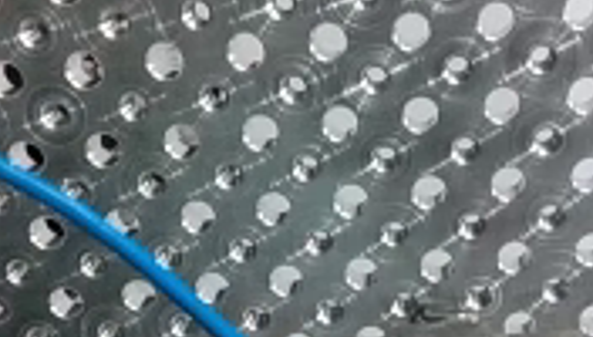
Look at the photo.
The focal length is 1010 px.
camera-to-surface at (x=574, y=166) distance: 0.249 meters
the surface at (x=180, y=200) z distance from camera: 0.264 meters
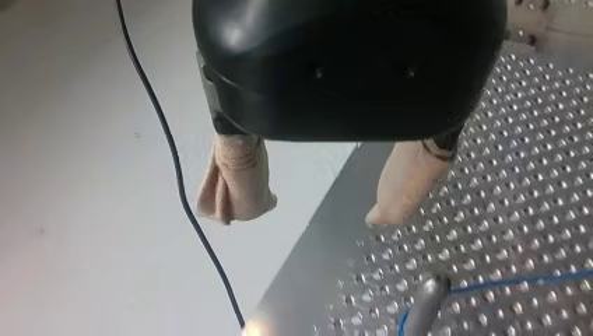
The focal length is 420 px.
camera-to-surface at (x=506, y=77) distance: 0.461 meters
the surface at (x=522, y=14) z distance from camera: 0.518 meters
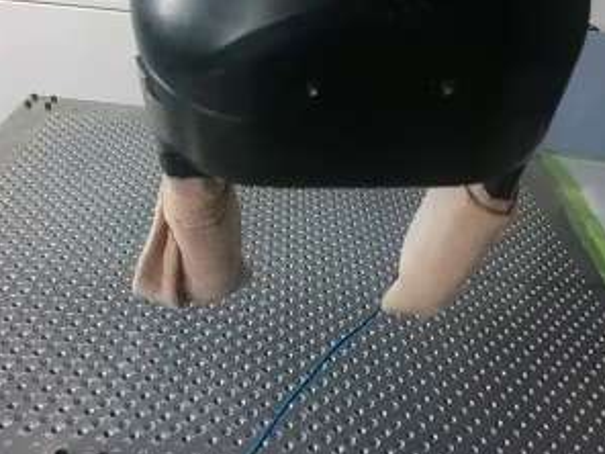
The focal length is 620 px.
camera-to-surface at (x=587, y=209) distance: 0.878 meters
the surface at (x=111, y=19) z distance from camera: 1.338 meters
